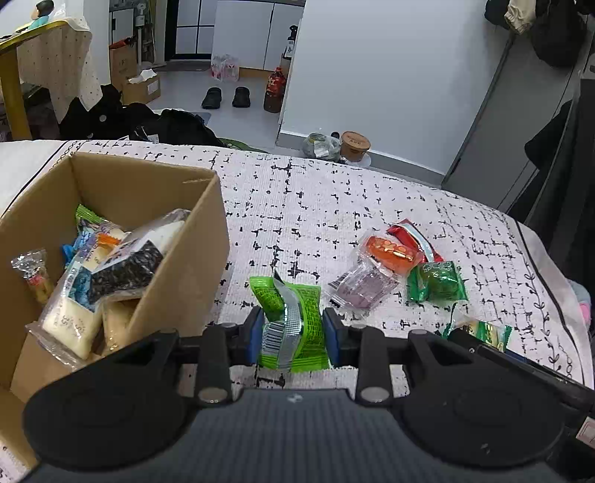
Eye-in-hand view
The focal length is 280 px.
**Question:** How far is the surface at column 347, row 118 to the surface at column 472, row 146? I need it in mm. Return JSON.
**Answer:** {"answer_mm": 646}

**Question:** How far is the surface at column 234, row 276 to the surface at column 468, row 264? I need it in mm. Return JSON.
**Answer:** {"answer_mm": 244}

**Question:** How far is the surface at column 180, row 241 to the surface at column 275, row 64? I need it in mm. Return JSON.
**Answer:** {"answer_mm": 2424}

